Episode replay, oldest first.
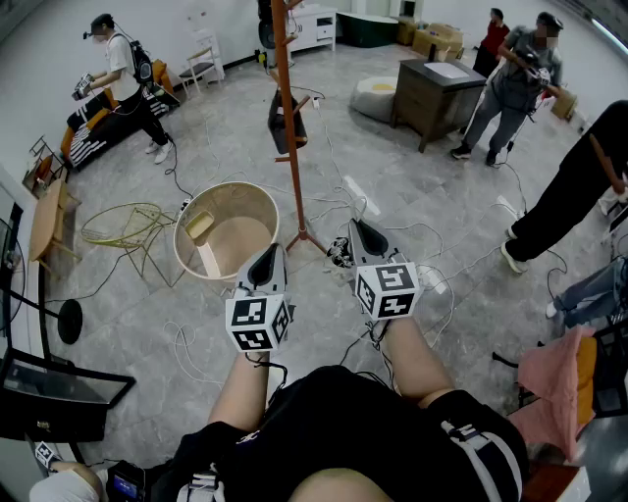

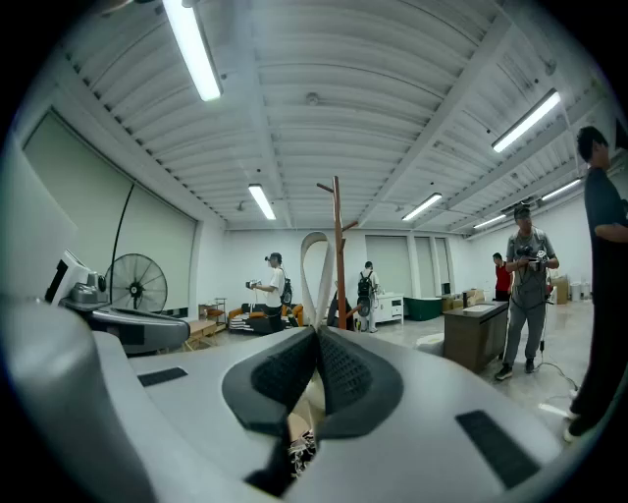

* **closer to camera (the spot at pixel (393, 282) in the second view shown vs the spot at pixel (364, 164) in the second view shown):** The spot at pixel (364, 164) in the second view shown
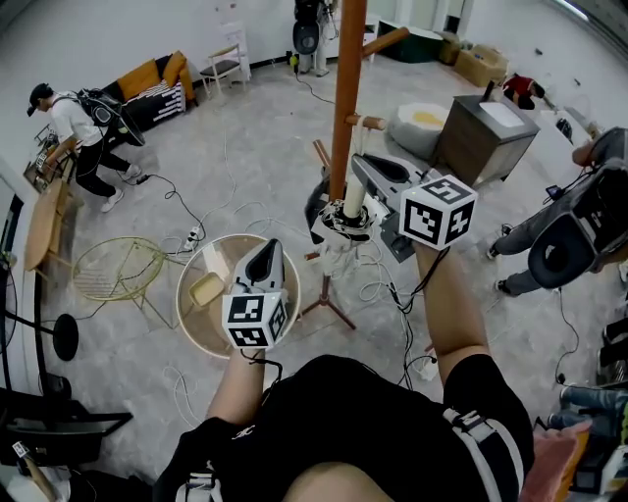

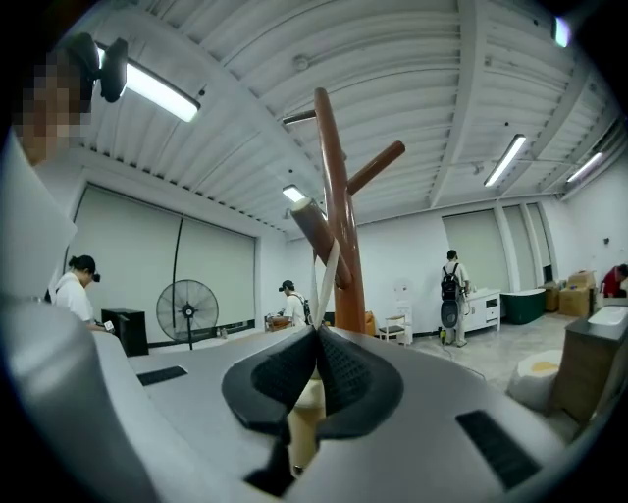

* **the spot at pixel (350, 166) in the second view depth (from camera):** 9 ft
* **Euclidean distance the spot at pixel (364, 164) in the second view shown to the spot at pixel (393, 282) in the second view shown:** 15 ft
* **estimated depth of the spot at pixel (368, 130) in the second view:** 6 ft
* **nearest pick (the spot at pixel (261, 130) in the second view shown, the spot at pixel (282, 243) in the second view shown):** The spot at pixel (261, 130) in the second view shown
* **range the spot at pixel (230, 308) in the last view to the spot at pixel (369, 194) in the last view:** 16 ft
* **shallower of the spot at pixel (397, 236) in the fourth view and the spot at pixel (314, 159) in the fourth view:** The spot at pixel (314, 159) in the fourth view
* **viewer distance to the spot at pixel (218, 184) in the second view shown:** 10 ft
